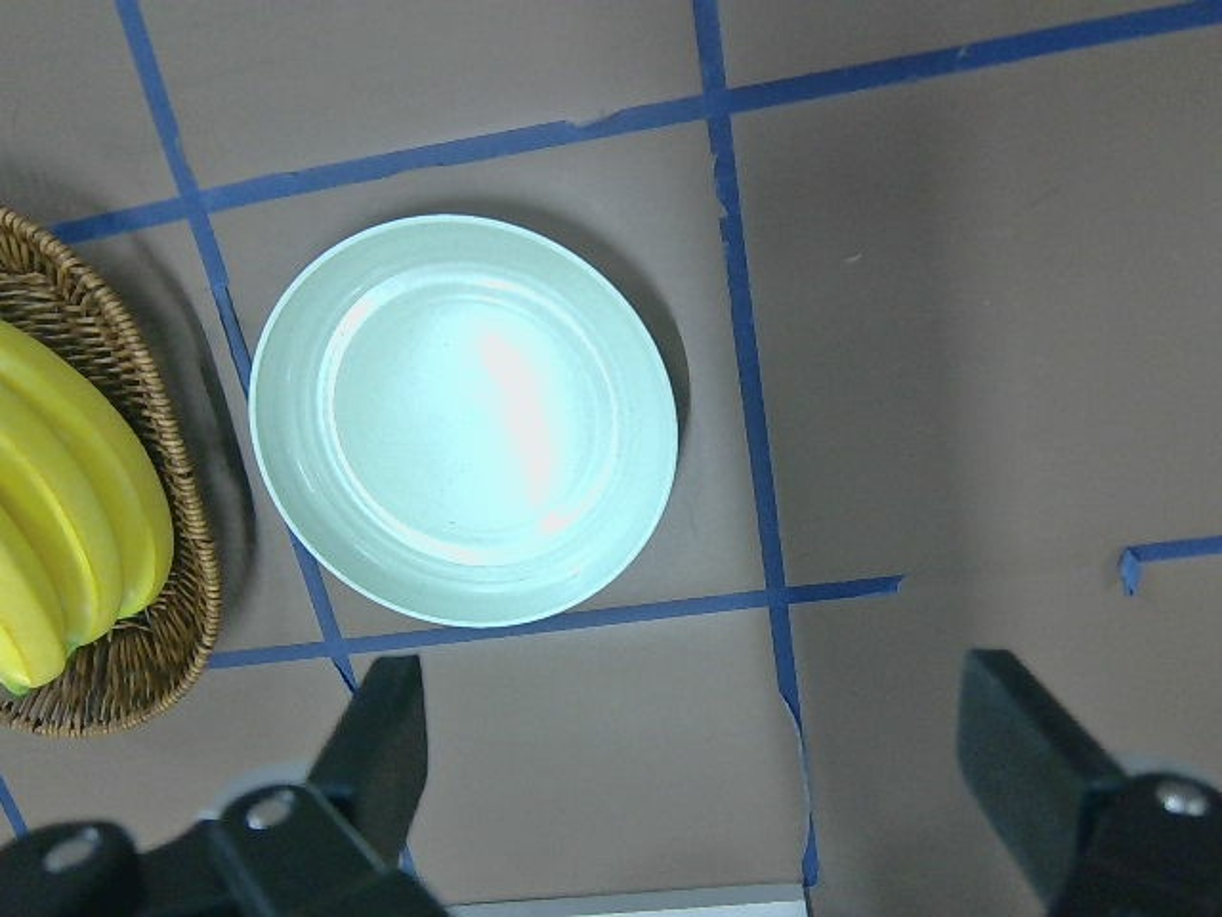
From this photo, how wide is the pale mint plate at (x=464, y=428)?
7.7 in

